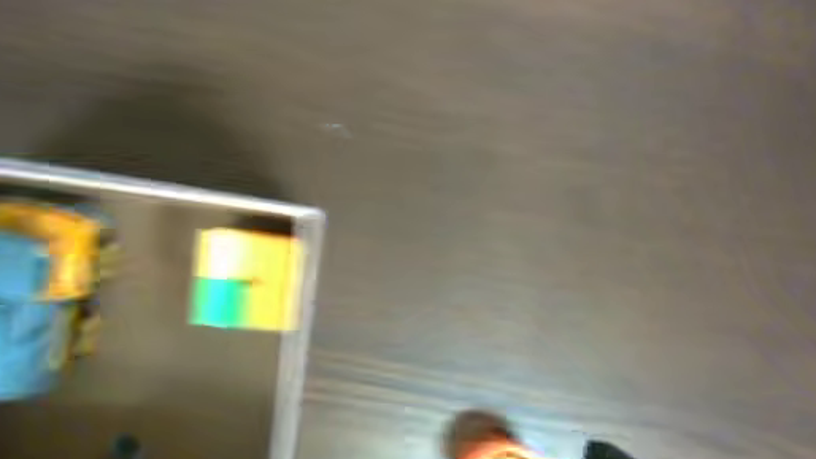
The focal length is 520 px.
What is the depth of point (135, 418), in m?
0.32
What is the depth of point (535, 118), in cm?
33.2
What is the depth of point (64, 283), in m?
0.26
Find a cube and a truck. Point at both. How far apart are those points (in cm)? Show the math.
Cube: at (248, 278), depth ~ 27.5 cm
Truck: at (13, 302), depth ~ 24.3 cm
Gap across the image ~ 10.6 cm
Depth gap = 27.5 - 24.3 = 3.2 cm
Straight-line distance = sqrt(gap across the image**2 + depth gap**2) = sqrt(10.6**2 + 3.2**2) = 11.1 cm
